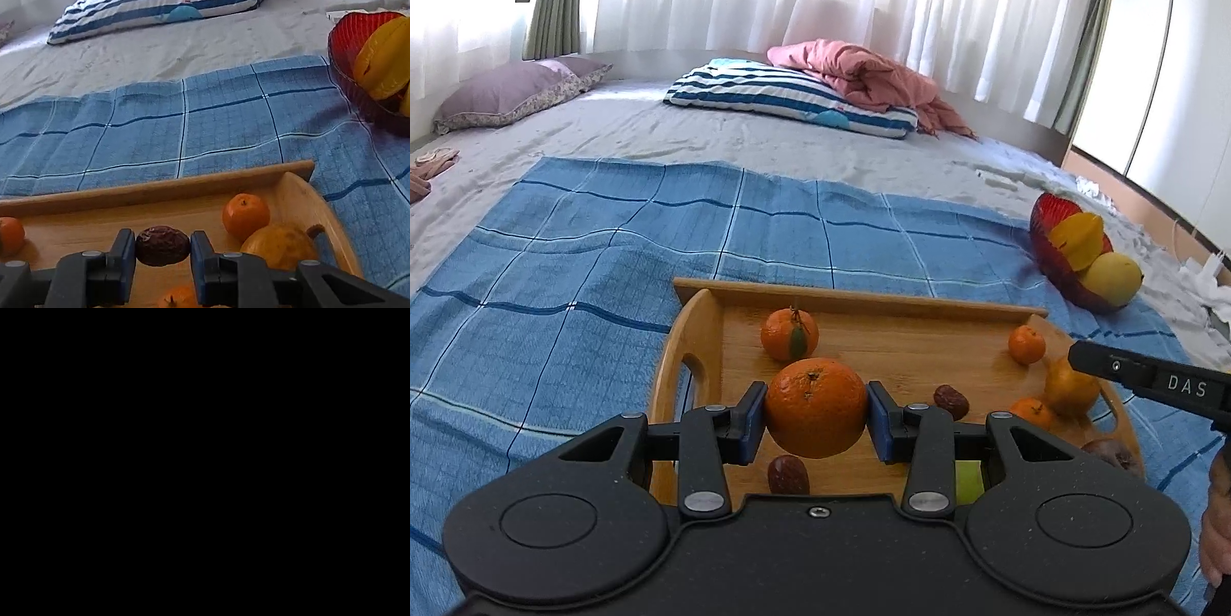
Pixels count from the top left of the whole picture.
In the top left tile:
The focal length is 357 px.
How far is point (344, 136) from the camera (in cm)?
34.3
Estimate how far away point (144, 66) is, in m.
0.70
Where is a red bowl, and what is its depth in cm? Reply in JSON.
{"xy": [358, 28], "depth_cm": 40.7}
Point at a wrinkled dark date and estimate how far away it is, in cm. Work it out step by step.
Location: (162, 252)
Endpoints: (162, 225), (162, 266)
Apparent size = 266 - 225 = 41 px
Actual size ≈ 1.7 cm
Distance from the camera = focal length · actual size / apparent size = 357 · 1.7 / 41 = 14.8 cm
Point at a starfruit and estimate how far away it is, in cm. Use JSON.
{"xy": [389, 58], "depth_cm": 35.0}
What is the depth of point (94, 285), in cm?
9.0
